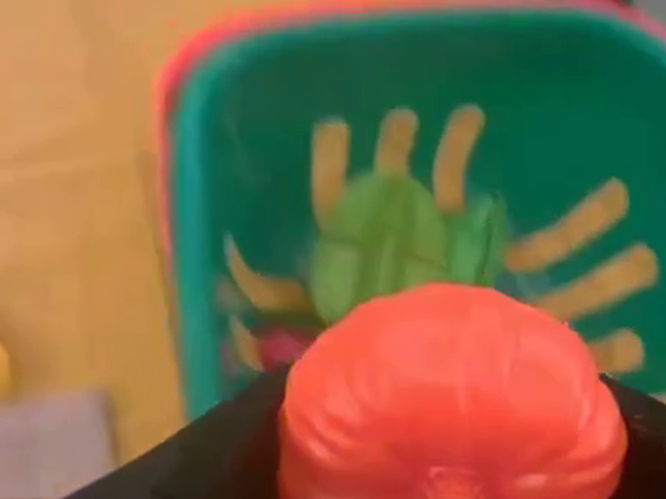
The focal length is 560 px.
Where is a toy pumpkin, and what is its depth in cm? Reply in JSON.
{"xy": [452, 437], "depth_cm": 8.1}
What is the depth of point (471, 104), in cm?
20.9
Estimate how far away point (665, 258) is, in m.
0.191
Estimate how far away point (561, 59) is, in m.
0.188
